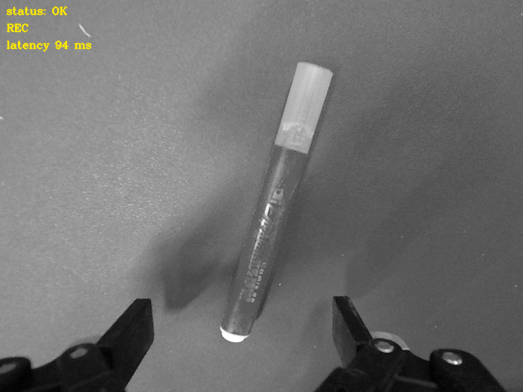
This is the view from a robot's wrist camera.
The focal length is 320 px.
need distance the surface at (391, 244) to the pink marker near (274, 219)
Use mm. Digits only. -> 65
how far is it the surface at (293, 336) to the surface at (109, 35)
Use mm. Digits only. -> 171
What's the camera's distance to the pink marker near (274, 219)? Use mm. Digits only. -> 145
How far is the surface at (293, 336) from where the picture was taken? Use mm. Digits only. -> 171
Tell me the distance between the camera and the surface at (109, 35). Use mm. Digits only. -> 136
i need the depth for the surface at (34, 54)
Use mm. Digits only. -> 136
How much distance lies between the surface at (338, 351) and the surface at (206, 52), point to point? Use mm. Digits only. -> 144
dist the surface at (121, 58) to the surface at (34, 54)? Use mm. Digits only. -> 37
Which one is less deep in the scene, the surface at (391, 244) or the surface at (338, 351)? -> surface at (338, 351)
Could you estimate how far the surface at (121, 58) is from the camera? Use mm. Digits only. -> 138
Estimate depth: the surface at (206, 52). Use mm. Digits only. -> 140
